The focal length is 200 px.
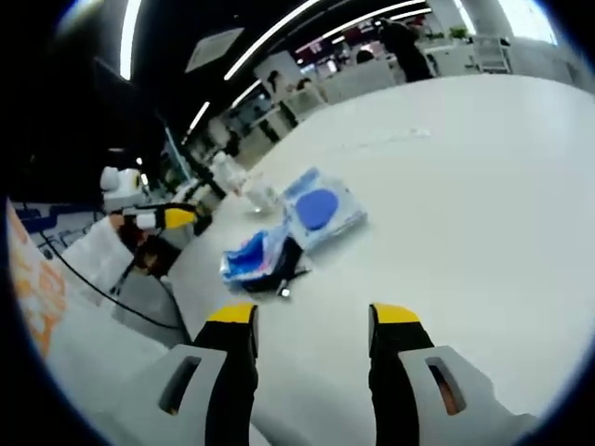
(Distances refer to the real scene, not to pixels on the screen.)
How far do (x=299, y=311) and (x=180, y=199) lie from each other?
64.7 centimetres

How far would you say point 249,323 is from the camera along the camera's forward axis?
3.20 inches

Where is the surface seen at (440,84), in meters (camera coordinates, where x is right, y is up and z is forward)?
(0.530, 0.536, 0.512)

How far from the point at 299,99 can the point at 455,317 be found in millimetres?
2749

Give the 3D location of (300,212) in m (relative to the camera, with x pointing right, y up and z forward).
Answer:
(-0.012, 0.011, 0.363)

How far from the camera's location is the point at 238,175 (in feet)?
1.436

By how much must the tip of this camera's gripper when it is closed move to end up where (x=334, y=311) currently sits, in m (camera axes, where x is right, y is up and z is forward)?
(0.019, -0.051, 0.077)

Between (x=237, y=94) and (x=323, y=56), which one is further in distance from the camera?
(x=237, y=94)

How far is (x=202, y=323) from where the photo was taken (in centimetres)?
30.4

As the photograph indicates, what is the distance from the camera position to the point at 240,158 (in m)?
4.148

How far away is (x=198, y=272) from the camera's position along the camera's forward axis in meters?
0.456

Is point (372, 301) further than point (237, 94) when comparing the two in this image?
No

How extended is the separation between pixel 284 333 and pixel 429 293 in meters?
0.176

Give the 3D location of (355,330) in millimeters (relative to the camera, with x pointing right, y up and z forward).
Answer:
(50, -116, 176)

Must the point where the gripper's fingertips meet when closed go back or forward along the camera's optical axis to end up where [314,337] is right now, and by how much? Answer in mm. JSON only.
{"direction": "forward", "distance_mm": 65}

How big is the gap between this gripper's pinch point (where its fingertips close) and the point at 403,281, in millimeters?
109

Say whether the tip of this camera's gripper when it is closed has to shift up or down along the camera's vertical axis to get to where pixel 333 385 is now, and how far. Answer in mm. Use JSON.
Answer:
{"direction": "down", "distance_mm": 109}

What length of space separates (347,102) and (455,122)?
0.709m

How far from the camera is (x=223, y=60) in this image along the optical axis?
2.887 meters

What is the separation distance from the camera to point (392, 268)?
0.204m

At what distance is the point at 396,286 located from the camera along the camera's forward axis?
0.186m

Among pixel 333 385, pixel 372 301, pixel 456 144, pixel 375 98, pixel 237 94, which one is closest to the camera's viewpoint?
pixel 333 385

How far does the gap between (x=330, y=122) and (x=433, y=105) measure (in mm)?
440

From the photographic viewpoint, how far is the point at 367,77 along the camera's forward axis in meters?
0.855

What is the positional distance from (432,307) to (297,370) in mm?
157

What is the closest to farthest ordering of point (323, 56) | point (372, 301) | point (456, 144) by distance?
1. point (372, 301)
2. point (456, 144)
3. point (323, 56)
